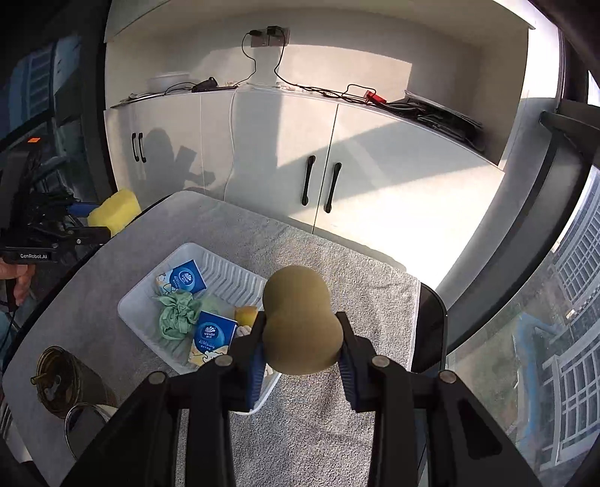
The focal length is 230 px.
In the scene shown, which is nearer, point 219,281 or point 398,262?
point 219,281

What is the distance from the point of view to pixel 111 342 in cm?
26.2

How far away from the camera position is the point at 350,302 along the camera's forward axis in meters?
0.396

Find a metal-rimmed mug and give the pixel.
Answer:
[84,420]

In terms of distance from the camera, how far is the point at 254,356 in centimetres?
7.9

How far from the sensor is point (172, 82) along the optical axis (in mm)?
607

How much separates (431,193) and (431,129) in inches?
5.50

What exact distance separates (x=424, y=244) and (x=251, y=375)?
540 mm

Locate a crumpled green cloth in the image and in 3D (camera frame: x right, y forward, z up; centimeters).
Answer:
[176, 313], at (-18.1, 29.5, -7.8)

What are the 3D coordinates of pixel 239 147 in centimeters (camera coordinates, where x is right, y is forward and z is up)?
(-16.3, 54.1, 29.9)

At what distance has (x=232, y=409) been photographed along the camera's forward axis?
6.2 centimetres

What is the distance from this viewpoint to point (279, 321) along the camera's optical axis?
0.093 meters

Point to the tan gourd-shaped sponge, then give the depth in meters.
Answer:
(300,322), 0.093 meters

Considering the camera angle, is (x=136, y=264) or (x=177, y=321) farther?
(x=136, y=264)

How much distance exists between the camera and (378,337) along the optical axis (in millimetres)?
346

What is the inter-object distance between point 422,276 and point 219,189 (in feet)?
2.118

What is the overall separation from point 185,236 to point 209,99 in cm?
38.2

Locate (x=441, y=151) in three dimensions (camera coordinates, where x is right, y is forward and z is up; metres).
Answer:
(0.284, 0.361, 0.218)

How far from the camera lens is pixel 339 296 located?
40.3cm

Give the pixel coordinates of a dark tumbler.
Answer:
(64, 375)

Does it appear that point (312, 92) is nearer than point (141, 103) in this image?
Yes
